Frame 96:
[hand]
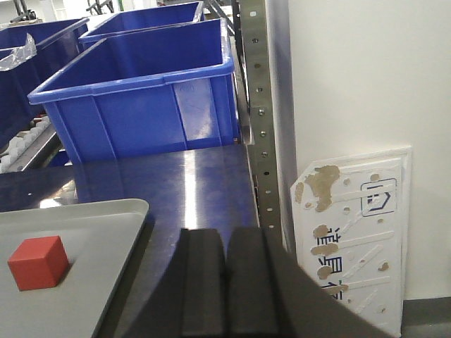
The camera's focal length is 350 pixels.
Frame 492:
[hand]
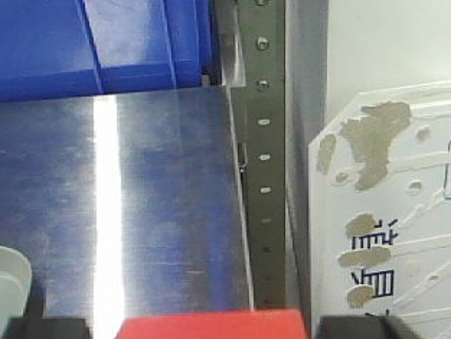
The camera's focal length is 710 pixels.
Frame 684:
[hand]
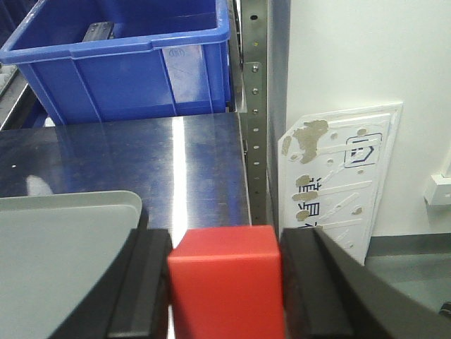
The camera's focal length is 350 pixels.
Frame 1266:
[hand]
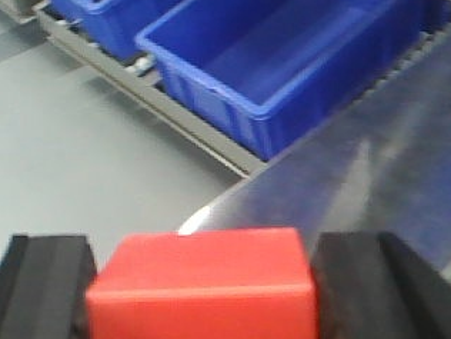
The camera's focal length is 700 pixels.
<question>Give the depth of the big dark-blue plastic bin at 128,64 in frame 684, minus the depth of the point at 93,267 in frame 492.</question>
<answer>100mm</answer>
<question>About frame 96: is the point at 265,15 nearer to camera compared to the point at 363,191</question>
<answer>yes</answer>
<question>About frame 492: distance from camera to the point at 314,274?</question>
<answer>about 986mm</answer>
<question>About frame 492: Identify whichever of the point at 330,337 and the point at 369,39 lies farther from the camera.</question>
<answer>the point at 369,39</answer>
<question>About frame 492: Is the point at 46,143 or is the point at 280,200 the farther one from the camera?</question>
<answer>the point at 280,200</answer>
